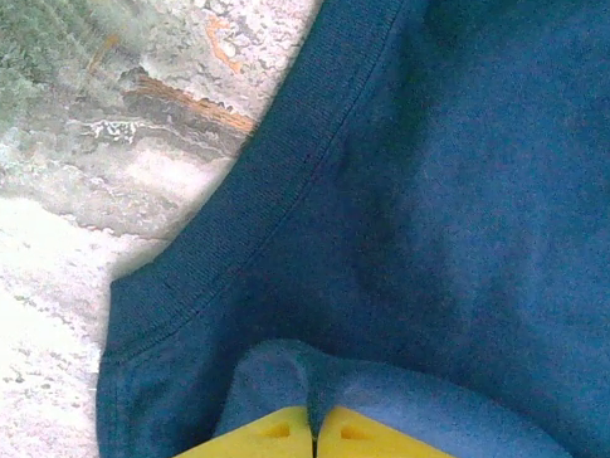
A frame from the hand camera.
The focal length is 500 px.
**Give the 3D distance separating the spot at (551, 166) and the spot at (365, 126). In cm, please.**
About 7.4 centimetres, straight-line.

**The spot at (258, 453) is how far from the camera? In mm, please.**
Around 71 millimetres.

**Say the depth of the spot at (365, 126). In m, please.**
Approximately 0.163 metres.

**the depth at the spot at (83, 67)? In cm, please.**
The spot at (83, 67) sits about 13.7 centimetres away.

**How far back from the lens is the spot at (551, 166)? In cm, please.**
Roughly 18.2 centimetres from the viewpoint.

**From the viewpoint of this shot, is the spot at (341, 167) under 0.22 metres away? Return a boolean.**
True

